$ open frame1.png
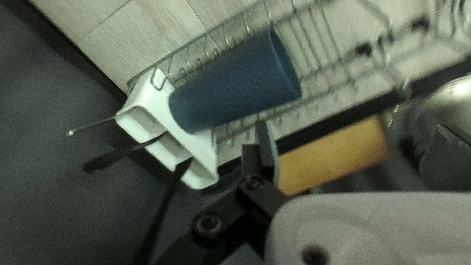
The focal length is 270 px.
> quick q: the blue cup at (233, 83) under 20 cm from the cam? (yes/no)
no
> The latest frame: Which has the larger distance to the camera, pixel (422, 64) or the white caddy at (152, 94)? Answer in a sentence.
Pixel (422, 64), it's more distant.
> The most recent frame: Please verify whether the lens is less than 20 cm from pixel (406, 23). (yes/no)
no
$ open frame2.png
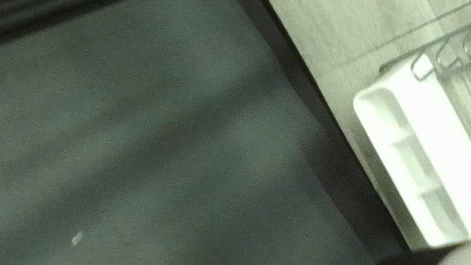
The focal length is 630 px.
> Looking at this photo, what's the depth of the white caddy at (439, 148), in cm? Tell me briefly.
52.0 cm.
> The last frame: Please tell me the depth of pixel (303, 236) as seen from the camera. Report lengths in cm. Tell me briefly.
Depth: 63.6 cm.
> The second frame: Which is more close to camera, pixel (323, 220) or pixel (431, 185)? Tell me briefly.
Going with pixel (431, 185).
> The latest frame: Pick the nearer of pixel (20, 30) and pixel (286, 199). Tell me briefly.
Pixel (20, 30).
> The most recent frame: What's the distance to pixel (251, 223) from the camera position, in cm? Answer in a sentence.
It's about 60.6 cm away.
